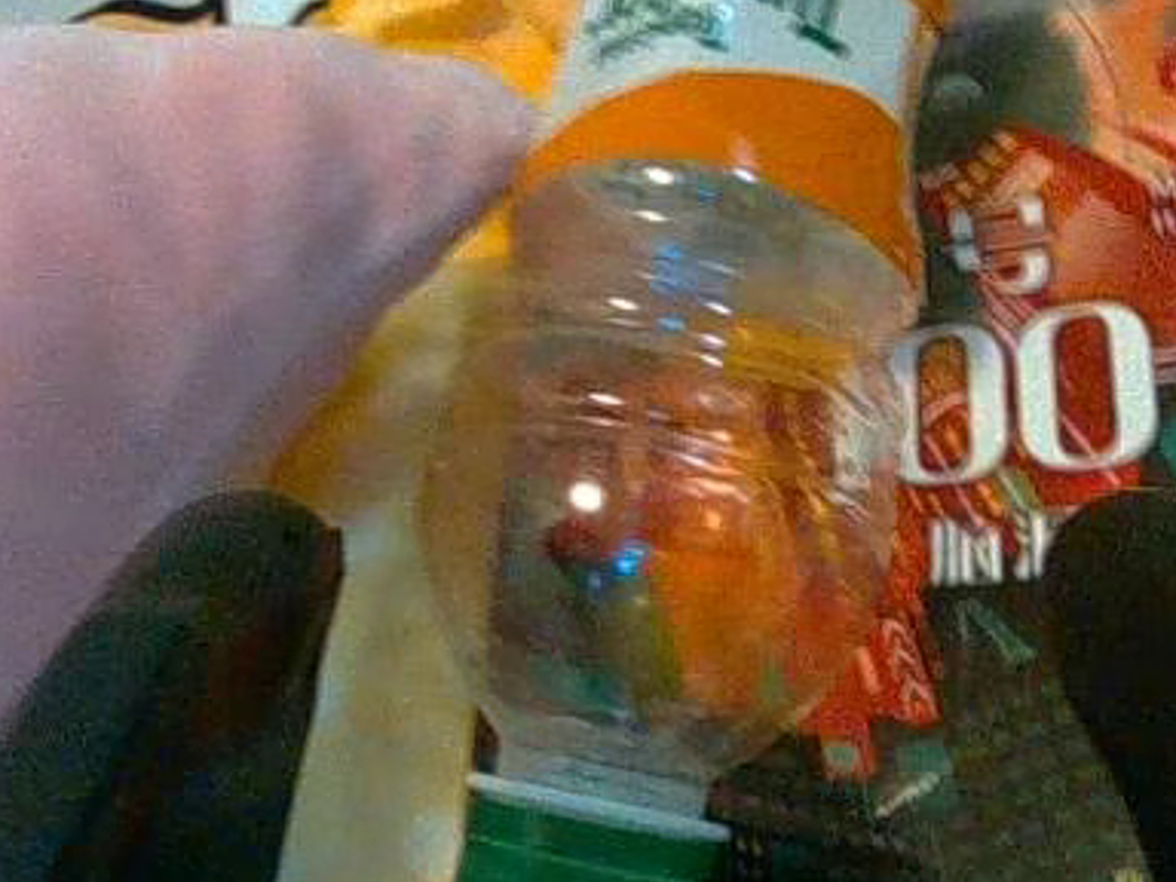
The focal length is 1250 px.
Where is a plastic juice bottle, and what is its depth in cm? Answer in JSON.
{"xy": [656, 497], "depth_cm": 13.3}
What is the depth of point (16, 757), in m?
0.065
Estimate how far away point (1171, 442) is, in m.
0.150
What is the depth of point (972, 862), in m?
0.141
